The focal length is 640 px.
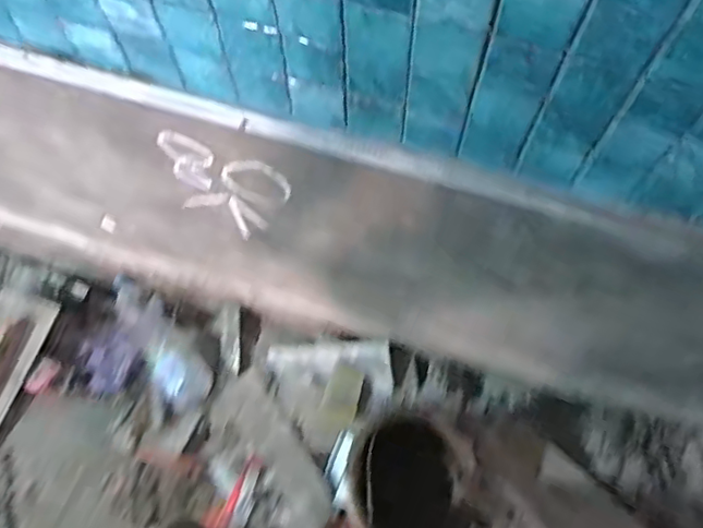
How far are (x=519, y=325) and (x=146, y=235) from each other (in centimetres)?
61.1

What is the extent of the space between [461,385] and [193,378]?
1.815 feet

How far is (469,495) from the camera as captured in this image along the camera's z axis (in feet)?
3.876

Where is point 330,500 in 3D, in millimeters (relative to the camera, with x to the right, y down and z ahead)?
(-41, 465, 1245)

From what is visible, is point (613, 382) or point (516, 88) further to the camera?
point (613, 382)

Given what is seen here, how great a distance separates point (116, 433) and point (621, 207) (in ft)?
3.697

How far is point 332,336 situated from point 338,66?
2.894ft

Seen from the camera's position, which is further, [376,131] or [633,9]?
[376,131]

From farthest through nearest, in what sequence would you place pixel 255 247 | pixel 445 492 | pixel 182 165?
pixel 445 492 > pixel 255 247 > pixel 182 165

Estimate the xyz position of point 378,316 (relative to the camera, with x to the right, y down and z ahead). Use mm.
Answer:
(54, 107, 1275)

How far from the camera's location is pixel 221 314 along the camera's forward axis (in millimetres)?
1406

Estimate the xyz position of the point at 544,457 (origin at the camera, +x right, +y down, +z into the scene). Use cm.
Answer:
(36.8, 37.0, 119.8)

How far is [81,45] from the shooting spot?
0.584m

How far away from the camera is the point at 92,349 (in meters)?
1.388

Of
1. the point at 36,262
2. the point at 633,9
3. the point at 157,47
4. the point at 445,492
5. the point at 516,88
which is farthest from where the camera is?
the point at 36,262

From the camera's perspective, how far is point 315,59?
50.9 cm

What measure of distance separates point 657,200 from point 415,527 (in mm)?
873

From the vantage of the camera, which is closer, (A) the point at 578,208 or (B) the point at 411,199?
(A) the point at 578,208

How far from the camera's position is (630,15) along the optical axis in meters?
0.376

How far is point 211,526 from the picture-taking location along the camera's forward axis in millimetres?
1236

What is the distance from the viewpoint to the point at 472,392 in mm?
1297

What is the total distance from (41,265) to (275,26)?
122.0 centimetres

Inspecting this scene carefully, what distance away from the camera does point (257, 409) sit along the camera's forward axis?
1.320 metres
